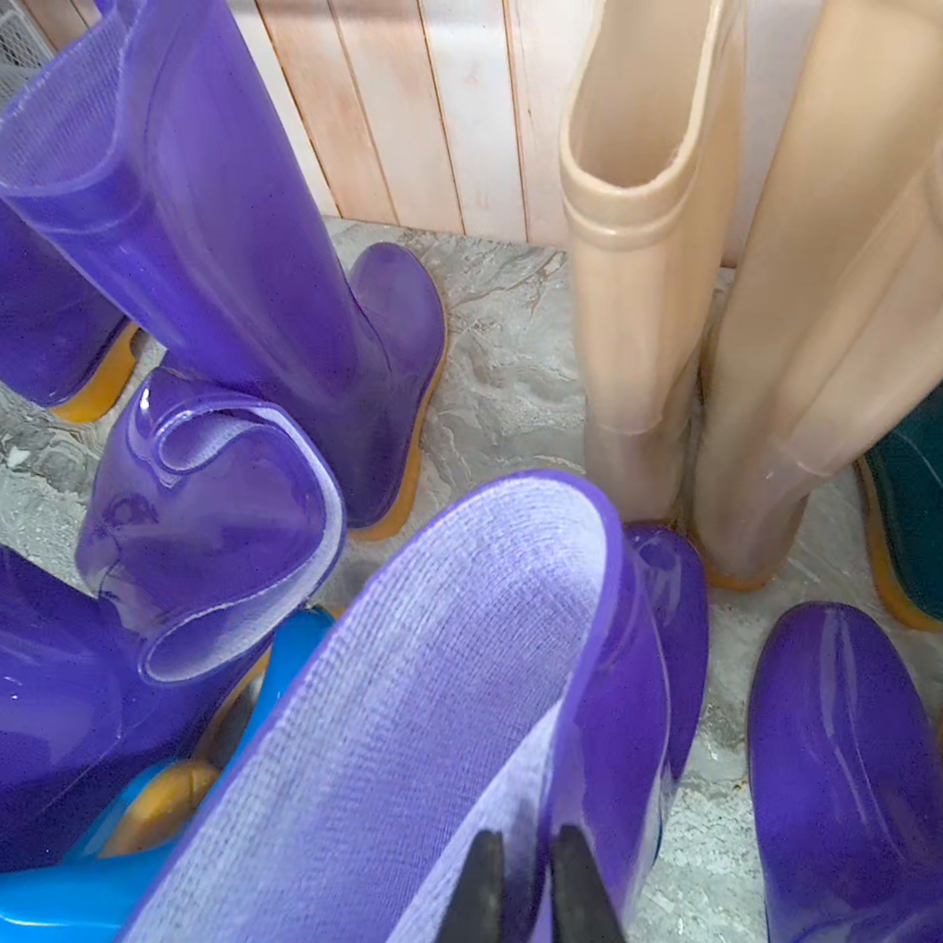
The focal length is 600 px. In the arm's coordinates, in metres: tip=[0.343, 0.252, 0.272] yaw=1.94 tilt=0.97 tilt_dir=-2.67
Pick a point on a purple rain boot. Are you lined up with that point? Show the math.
Purple rain boot: pixel (138, 155)
Where the gripper would land if lowered straight down: (537, 863)
Offset right in the picture ≈ -0.126 m
Offset up in the picture ≈ 0.183 m
Picture right, in the arm's axes = (cos(yaw), sin(yaw)) = (cos(1.94), sin(1.94)) = (-0.361, 0.933)
Picture up, in the arm's axes = (-sin(yaw), cos(yaw)) = (-0.933, -0.361)
Move = offset right × picture right + offset up × picture up = -0.126 × (-0.361, 0.933) + 0.183 × (-0.933, -0.361) = (-0.125, -0.184) m
New position = tip + move = (0.343, 0.252) + (-0.125, -0.184) = (0.218, 0.068) m
Distance to move = √((-0.125)² + (-0.184)²) = 0.222 m
Lined up (within 0.02 m)? 0.222 ≥ 0.02, so no
